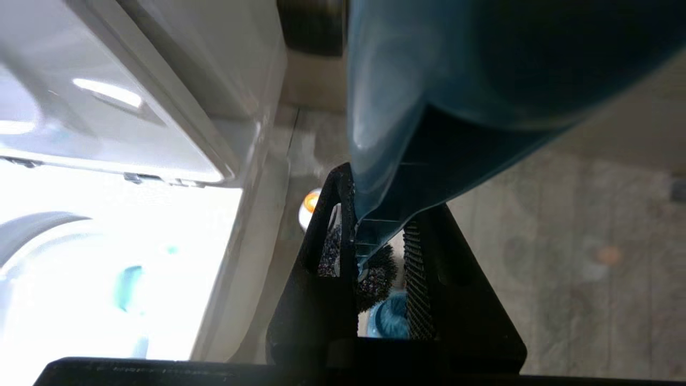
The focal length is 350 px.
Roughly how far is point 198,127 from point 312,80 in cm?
49.9

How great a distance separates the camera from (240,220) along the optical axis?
414 mm

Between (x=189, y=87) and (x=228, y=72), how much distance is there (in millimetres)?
40

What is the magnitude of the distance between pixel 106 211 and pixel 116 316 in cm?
24.8

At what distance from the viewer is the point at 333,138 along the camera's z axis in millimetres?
872

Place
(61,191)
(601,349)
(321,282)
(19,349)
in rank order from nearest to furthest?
(321,282) → (61,191) → (19,349) → (601,349)

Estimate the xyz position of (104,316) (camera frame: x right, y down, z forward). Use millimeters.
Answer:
(-389, 205, 555)

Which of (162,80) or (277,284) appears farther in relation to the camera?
(277,284)

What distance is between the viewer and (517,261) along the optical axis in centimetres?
74.1

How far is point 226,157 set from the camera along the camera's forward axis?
1.179ft

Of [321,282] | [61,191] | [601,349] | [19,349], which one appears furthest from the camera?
[601,349]

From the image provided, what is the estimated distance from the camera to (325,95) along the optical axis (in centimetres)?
81.1

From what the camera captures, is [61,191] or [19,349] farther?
[19,349]

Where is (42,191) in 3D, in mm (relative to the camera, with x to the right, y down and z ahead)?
(-376, 2, 427)

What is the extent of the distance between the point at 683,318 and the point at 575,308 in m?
0.214

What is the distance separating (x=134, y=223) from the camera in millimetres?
413

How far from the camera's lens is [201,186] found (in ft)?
1.370

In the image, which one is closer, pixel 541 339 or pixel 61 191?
pixel 61 191

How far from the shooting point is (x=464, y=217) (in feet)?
2.558

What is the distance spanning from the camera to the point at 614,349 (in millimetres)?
688

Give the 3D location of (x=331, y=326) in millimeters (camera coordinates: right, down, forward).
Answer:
(-2, 28, 72)

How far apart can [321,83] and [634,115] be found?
604 millimetres

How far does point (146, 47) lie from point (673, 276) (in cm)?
100.5
